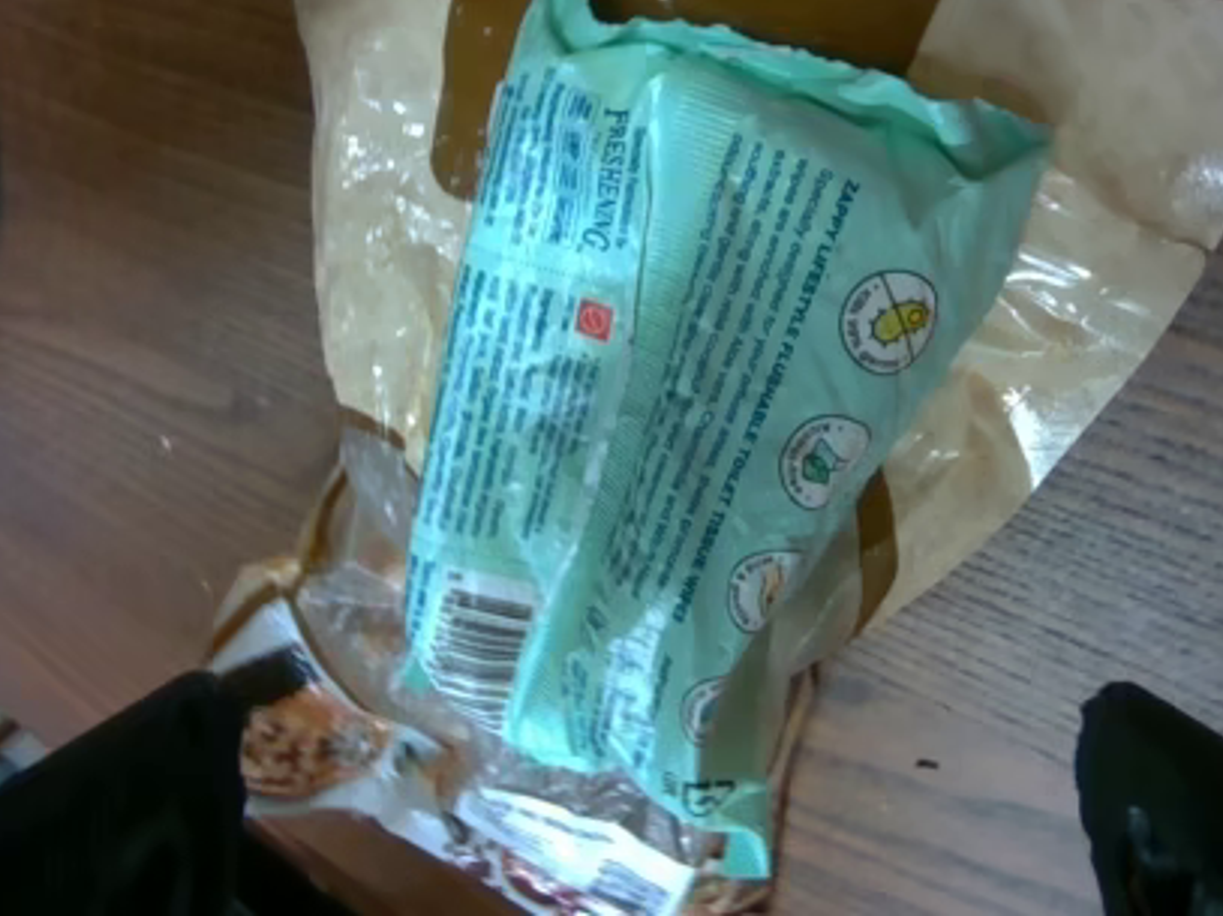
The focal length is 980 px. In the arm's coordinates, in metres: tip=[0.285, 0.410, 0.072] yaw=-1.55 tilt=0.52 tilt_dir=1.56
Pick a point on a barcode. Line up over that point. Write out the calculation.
Barcode: at (485, 620)
Going straight down, the gripper lands at: (847, 523)
Error right in the picture ≈ -0.052 m
Error up in the picture ≈ -0.026 m
Picture right, in the arm's axes = (cos(yaw), sin(yaw)) = (cos(-1.55), sin(-1.55)) = (0.021, -1.000)
Picture up, in the arm's axes = (-sin(yaw), cos(yaw)) = (1.000, 0.021)
Move = error right * picture right + error up * picture up = -0.052 * (0.021, -1.000) + (-0.026) * (1.000, 0.021) = (-0.027, 0.051) m
New position = tip + move = (0.285, 0.410) + (-0.027, 0.051) = (0.258, 0.461) m
Length of the move = sqrt((-0.027)^2 + 0.051^2) = 0.058 m
Lined up to begin with (within 0.02 m)? 0.058 >= 0.02, so no
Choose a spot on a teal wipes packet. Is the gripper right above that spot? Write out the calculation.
Teal wipes packet: at (749, 214)
Going straight down, the gripper lands at: (847, 523)
Error right in the picture ≈ -0.016 m
Error up in the picture ≈ 0.039 m
Picture right, in the arm's axes = (cos(yaw), sin(yaw)) = (cos(-1.55), sin(-1.55)) = (0.021, -1.000)
Picture up, in the arm's axes = (-sin(yaw), cos(yaw)) = (1.000, 0.021)
Move = error right * picture right + error up * picture up = -0.016 * (0.021, -1.000) + 0.039 * (1.000, 0.021) = (0.039, 0.017) m
New position = tip + move = (0.285, 0.410) + (0.039, 0.017) = (0.324, 0.427) m
Length of the move = sqrt(0.039^2 + 0.017^2) = 0.043 m
Lined up (within 0.02 m)? 0.043 >= 0.02, so no
